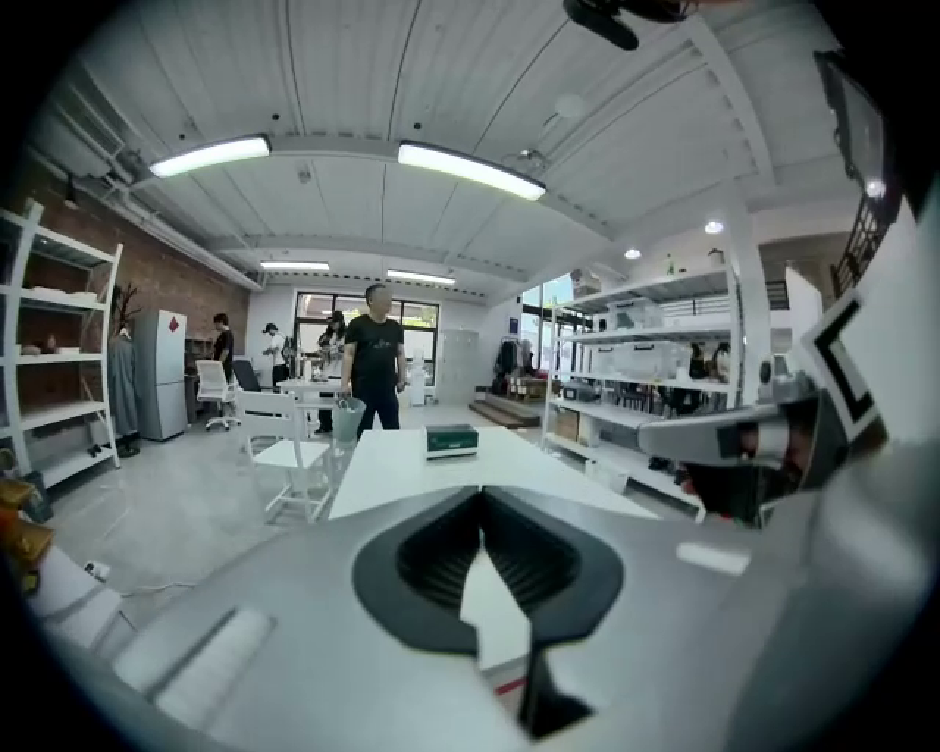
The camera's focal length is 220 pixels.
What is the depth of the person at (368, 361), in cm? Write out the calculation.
Real size ≈ 48.7 cm
Edge pixels: (344, 361), (406, 361)
Apparent size = 406 − 344 = 62 px
Distance = focal length × real size / apparent size = 220 × 48.7 / 62 = 172.8 cm
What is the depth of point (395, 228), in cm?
255.4
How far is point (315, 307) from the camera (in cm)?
408.7
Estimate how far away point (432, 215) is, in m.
2.31
